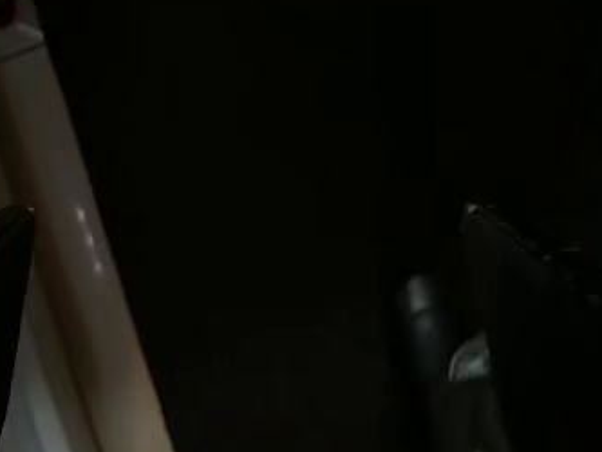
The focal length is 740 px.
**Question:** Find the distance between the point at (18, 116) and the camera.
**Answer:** 60.5 cm.

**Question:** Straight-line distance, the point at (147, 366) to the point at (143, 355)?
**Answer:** 1.0 cm.

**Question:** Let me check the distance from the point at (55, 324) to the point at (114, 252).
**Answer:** 7.8 cm.

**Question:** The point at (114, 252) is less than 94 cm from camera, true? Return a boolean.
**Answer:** True

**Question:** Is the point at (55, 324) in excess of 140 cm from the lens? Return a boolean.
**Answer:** False

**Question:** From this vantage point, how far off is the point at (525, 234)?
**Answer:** 10.1 cm.

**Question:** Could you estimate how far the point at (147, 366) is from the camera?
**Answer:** 64.2 cm.

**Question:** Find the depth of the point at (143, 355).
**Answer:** 64.1 cm.

